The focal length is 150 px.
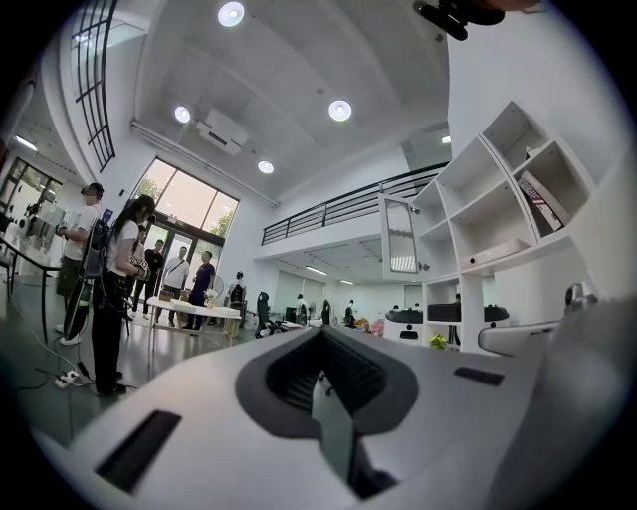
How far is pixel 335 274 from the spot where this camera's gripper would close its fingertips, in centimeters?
685.2

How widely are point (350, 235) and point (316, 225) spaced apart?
1365 mm

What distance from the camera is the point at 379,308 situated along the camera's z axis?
727.0 centimetres

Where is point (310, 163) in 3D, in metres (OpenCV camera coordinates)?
(-0.352, -3.355, 5.126)

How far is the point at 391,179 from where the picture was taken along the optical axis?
2946 millimetres

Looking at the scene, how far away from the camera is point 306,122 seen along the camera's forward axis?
3.830m

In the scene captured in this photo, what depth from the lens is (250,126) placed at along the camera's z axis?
12.484 feet

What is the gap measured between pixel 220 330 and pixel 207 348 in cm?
133.8

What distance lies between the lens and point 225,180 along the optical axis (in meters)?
4.819

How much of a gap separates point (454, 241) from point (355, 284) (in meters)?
8.065

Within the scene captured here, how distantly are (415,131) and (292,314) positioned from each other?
746.5cm

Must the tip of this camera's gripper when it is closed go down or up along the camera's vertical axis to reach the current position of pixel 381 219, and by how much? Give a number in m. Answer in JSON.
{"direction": "up", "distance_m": 0.289}

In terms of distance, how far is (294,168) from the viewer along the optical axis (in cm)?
556.0

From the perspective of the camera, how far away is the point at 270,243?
16.686 feet

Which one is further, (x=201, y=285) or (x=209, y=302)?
(x=201, y=285)

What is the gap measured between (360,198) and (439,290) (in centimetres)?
298.8

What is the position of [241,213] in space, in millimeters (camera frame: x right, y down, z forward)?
(-3014, -1534, 5315)

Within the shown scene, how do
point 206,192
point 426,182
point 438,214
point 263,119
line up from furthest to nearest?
point 206,192 → point 263,119 → point 426,182 → point 438,214

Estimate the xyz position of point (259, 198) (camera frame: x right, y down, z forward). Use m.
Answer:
(-2.548, -2.317, 5.902)

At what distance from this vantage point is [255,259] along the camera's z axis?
5.544 meters

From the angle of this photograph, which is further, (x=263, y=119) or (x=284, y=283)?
(x=284, y=283)

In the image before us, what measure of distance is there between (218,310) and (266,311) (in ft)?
3.061

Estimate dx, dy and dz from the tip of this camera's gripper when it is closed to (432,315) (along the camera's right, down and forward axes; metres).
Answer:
(0.673, 0.321, 0.631)

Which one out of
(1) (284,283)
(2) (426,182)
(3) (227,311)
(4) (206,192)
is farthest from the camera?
(1) (284,283)

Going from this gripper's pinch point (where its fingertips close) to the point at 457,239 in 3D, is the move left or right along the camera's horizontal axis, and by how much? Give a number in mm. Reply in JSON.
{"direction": "right", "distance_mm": 769}

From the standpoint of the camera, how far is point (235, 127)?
10.705 ft
